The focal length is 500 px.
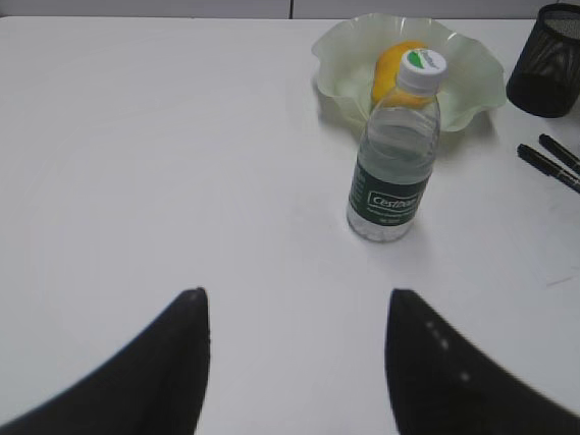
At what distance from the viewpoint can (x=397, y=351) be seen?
110 millimetres

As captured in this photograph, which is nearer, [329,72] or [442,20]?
[329,72]

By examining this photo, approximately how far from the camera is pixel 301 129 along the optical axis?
535mm

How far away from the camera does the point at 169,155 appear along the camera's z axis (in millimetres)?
495

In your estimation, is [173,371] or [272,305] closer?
[173,371]

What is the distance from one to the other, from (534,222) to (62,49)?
0.558 meters

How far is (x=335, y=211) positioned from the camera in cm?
46.3

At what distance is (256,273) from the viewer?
413mm

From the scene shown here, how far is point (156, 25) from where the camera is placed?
0.650 m

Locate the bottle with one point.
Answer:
(397, 152)

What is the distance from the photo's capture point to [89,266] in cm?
40.5

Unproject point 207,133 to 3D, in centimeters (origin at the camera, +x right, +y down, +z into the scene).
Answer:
(-8.7, -8.8, 52.0)

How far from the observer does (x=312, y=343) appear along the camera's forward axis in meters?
0.378

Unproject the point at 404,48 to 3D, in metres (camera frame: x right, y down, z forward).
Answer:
(0.130, -0.193, 0.566)

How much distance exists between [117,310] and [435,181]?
0.316 m

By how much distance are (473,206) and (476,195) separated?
17 millimetres

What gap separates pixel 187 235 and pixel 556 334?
30.6 centimetres
